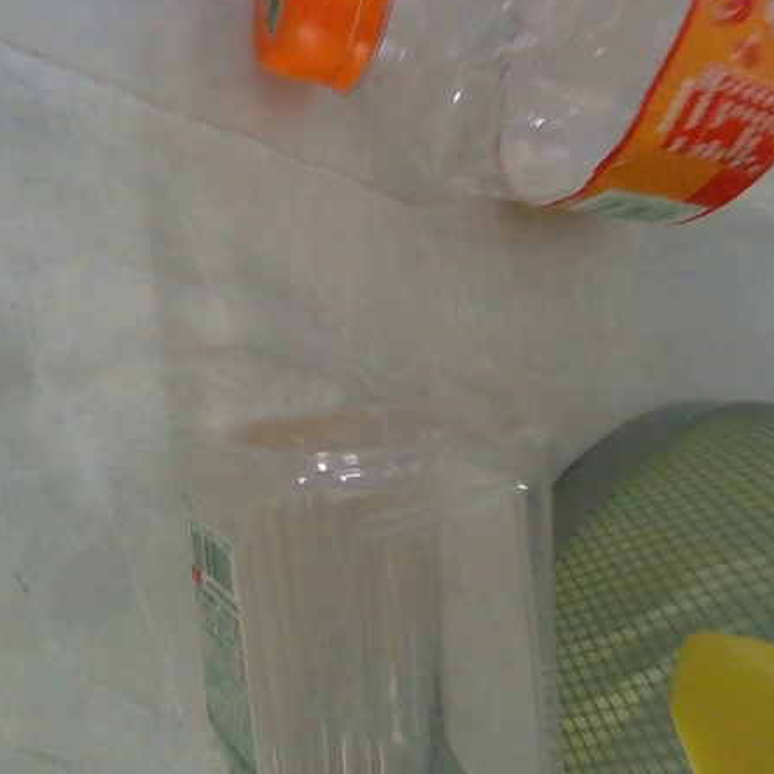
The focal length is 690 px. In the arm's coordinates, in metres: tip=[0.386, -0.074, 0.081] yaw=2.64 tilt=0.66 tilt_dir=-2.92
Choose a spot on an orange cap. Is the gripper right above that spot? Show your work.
Orange cap: pixel (315, 35)
Spot straight below the gripper: (259, 625)
Error right in the image ≈ 0.018 m
Error up in the image ≈ 0.103 m
Image right, in the arm's axes = (cos(yaw), sin(yaw)) = (cos(2.64), sin(2.64)) = (-0.877, 0.481)
Image up, in the arm's axes = (-sin(yaw), cos(yaw)) = (-0.481, -0.877)
Move = error right * image right + error up * image up = 0.018 * (-0.877, 0.481) + 0.103 * (-0.481, -0.877) = (-0.065, -0.082) m
Target = tip + move = (0.386, -0.074) + (-0.065, -0.082) = (0.321, -0.156) m
Distance to move = sqrt((-0.065)^2 + (-0.082)^2) = 0.105 m
Lined up (within 0.02 m)? 0.105 >= 0.02, so no
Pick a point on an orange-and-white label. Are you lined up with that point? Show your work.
Orange-and-white label: pixel (738, 88)
Spot straight below the gripper: (259, 625)
Error right in the image ≈ 0.096 m
Error up in the image ≈ 0.098 m
Image right, in the arm's axes = (cos(yaw), sin(yaw)) = (cos(2.64), sin(2.64)) = (-0.877, 0.481)
Image up, in the arm's axes = (-sin(yaw), cos(yaw)) = (-0.481, -0.877)
Move = error right * image right + error up * image up = 0.096 * (-0.877, 0.481) + 0.098 * (-0.481, -0.877) = (-0.131, -0.040) m
Target = tip + move = (0.386, -0.074) + (-0.131, -0.040) = (0.255, -0.114) m
Distance to move = sqrt((-0.131)^2 + (-0.040)^2) = 0.137 m
Lined up (within 0.02 m)? 0.137 >= 0.02, so no
